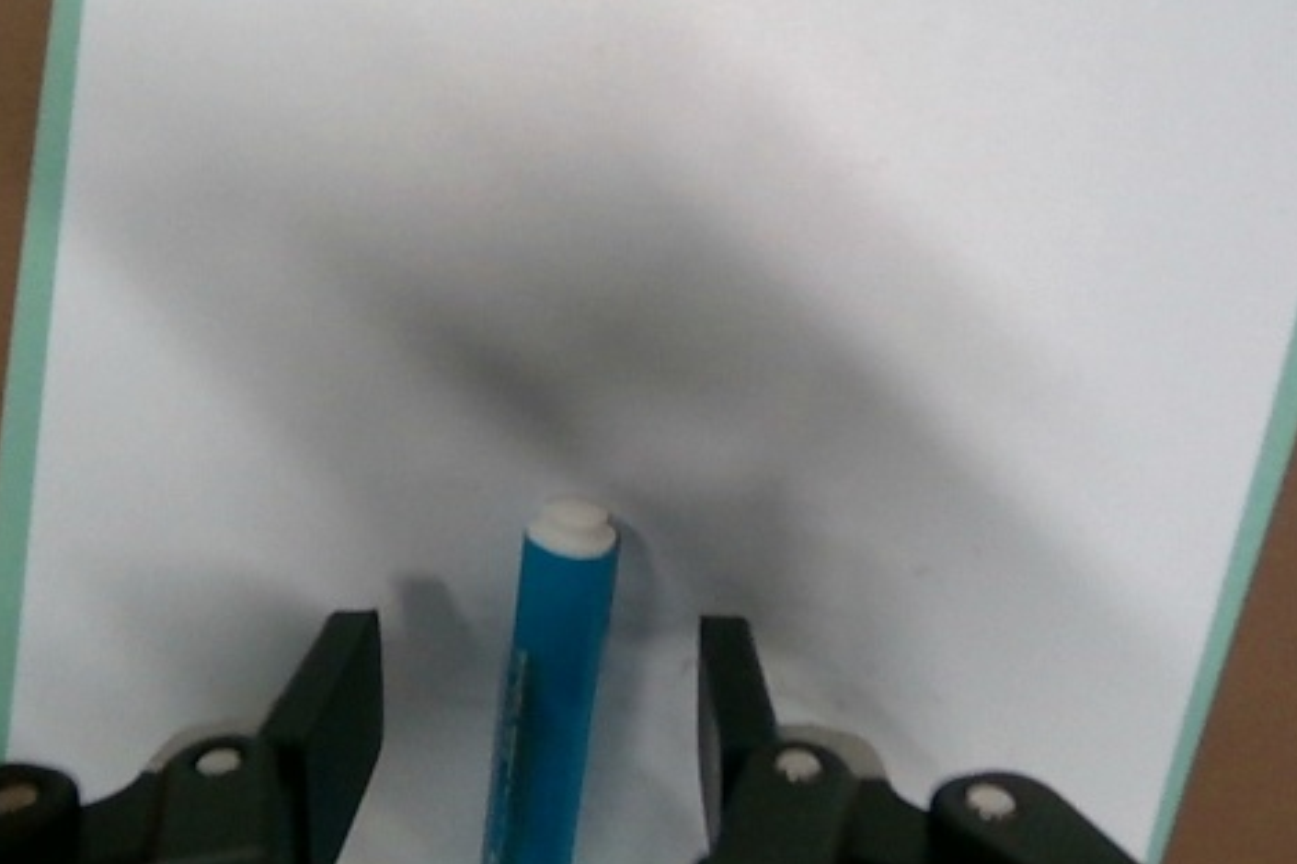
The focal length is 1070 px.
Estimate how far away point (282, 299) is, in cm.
18.4
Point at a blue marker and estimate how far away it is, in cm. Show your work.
Pixel: (550, 727)
Endpoints: (500, 720), (590, 733)
Apparent span = √((590 − 500)² + (733 − 720)²) = 91 px
Physical span ≈ 1.5 cm
Distance = focal length × physical span ÷ apparent span = 1070 × 1.5 ÷ 91 = 17.6 cm
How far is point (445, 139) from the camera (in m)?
0.18
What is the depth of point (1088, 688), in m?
0.19
